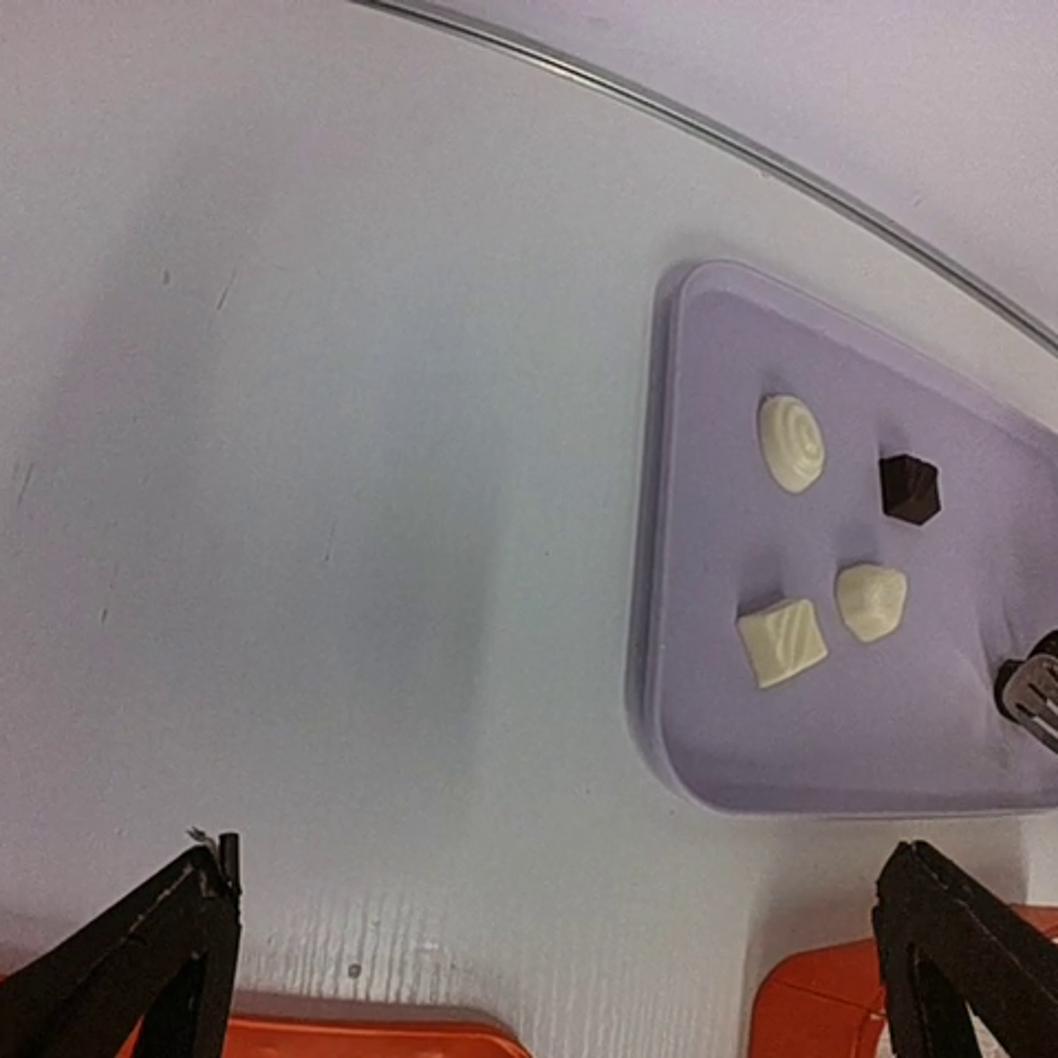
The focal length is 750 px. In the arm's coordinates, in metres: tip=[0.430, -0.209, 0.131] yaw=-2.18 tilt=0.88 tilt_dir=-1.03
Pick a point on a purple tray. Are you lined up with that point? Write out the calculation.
Purple tray: pixel (891, 728)
Going straight down, the gripper lands at: (368, 828)
Gap right in the image ≈ 0.207 m
Gap up in the image ≈ 0.030 m
Image right, in the arm's axes = (cos(yaw), sin(yaw)) = (cos(-2.18), sin(-2.18)) = (-0.572, -0.820)
Image up, in the arm's axes = (-sin(yaw), cos(yaw)) = (0.820, -0.572)
Move = gap right * image right + gap up * image up = 0.207 * (-0.572, -0.820) + 0.030 * (0.820, -0.572) = (-0.094, -0.187) m
Target = tip + move = (0.430, -0.209) + (-0.094, -0.187) = (0.336, -0.396) m
Distance to move = sqrt((-0.094)^2 + (-0.187)^2) = 0.209 m
Lined up (within 0.02 m)? 0.209 >= 0.02, so no
